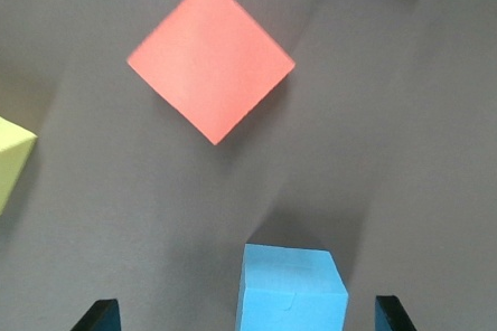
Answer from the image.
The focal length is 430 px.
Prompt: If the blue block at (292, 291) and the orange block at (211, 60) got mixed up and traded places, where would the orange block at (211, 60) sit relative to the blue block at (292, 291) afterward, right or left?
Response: right

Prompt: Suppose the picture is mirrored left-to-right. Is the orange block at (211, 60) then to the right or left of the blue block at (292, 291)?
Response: right

